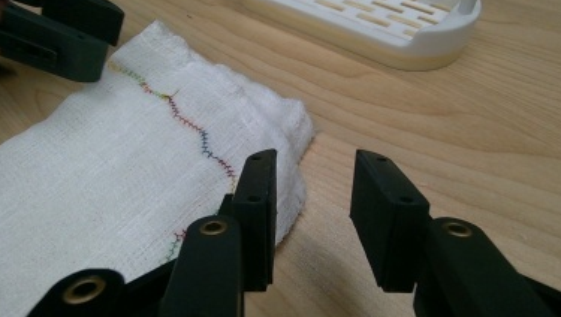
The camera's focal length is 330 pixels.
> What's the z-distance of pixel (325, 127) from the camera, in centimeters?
Roughly 16.4 cm.
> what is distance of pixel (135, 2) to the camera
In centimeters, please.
Roughly 25.3 cm.
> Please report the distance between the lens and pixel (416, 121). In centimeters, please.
Roughly 16.2 cm.
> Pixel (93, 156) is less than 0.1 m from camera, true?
No.
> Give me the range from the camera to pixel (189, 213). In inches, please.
Roughly 5.1 in.
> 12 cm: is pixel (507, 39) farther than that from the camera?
Yes.
